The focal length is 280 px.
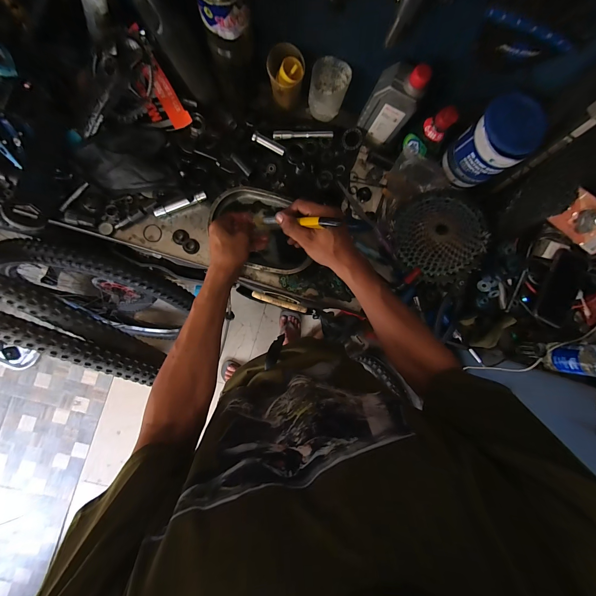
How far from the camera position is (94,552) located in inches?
8.13

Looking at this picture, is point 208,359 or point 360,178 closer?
point 208,359

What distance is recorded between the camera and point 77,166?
0.510 metres

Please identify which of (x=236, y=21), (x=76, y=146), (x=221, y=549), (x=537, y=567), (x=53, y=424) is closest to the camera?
(x=537, y=567)

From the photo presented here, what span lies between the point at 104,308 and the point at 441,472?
1180 mm

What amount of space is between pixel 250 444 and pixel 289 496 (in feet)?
0.278

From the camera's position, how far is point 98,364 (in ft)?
2.394

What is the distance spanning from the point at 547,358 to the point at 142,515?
0.793 meters

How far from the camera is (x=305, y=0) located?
0.503 metres

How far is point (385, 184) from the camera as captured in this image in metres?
0.614

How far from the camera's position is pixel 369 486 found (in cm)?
20.0

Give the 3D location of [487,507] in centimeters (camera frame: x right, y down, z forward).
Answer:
(12.4, 13.8, 18.1)

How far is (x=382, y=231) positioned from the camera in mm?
607

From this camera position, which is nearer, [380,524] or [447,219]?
[380,524]

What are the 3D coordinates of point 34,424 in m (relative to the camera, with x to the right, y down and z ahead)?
(-1.240, 0.596, 1.301)

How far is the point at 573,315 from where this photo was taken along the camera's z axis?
58.4cm

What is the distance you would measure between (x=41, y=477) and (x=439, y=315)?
183.7 centimetres

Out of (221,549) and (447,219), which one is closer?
(221,549)

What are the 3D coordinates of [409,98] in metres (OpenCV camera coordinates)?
(0.186, -0.331, 0.458)

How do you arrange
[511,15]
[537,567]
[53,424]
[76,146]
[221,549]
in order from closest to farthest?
[537,567] < [221,549] < [511,15] < [76,146] < [53,424]

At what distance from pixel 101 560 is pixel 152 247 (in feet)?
1.590

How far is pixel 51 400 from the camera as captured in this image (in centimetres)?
130.0

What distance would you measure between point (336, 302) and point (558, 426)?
0.659 metres
